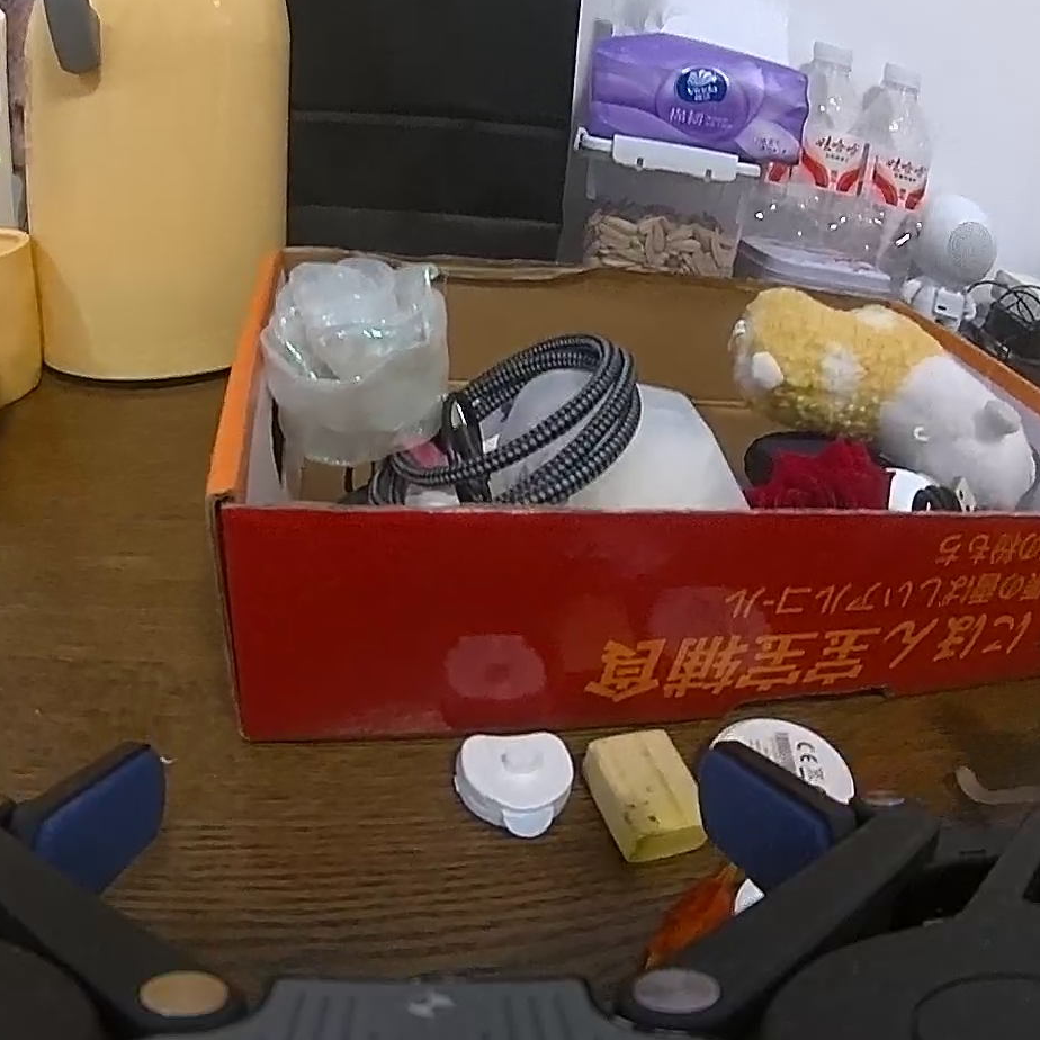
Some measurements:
Q: Which horizontal direction does the plush toy take toward the cardboard box seen at (687, 622) in this image, right or left?
A: left
Q: which way does the cardboard box seen at (687, 622) need to move to get to the thermos? left or right?
A: left
Q: Answer farther or closer: relative to the camera, which way must the plush toy move to reach the small cap seen at (512, 780)?
A: closer
